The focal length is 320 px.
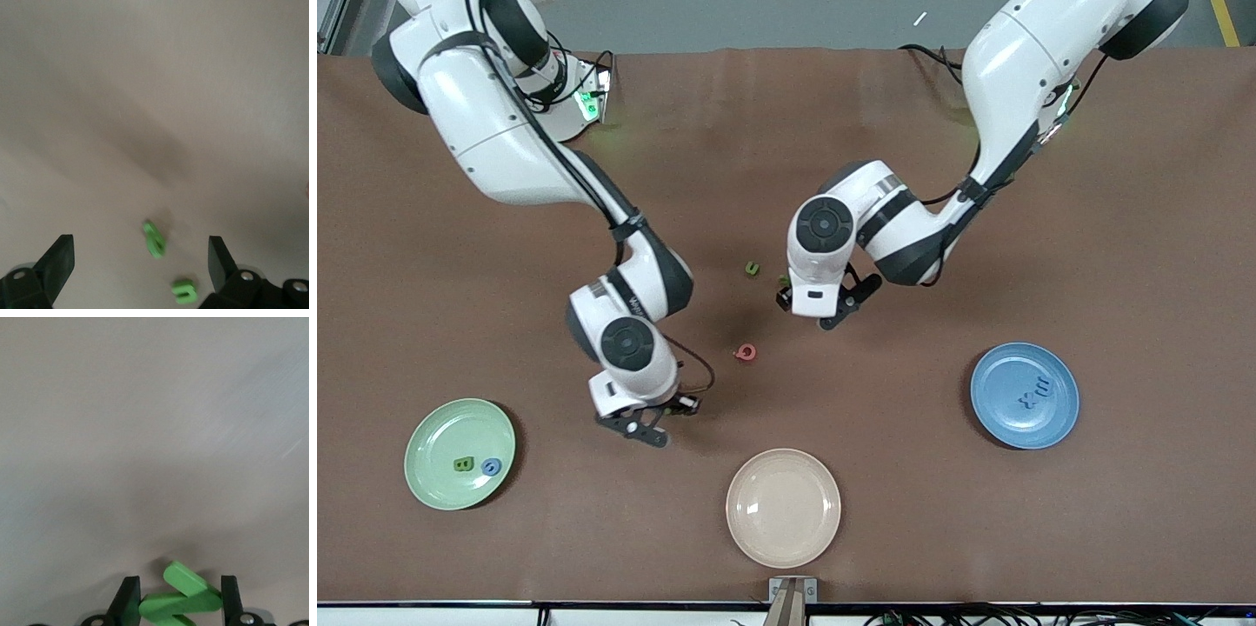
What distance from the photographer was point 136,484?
0.17 metres

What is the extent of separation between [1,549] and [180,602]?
98 mm

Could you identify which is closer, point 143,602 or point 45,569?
point 143,602

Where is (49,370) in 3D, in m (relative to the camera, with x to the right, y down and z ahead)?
(-0.052, -0.051, 0.173)

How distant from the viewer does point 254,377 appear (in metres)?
0.16

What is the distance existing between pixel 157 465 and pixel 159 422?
0.073 ft

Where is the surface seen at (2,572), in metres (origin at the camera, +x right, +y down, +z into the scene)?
(-0.079, 0.053, 0.181)

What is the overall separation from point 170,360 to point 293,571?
0.13 meters

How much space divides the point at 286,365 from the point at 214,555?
0.11 m

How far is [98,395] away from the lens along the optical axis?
0.17 meters

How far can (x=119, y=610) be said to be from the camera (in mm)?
129

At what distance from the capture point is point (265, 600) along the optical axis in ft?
0.56

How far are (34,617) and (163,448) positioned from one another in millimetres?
113

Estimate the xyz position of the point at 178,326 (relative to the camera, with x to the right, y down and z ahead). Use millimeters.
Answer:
(12, -74, 166)

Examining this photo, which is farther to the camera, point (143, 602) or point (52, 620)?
point (52, 620)

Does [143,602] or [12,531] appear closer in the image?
[143,602]

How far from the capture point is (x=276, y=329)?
0.16m

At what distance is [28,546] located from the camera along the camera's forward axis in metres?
0.18

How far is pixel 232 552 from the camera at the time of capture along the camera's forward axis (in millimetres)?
169

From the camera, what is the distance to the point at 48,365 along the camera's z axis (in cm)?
17.3

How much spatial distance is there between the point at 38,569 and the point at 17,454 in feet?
0.20
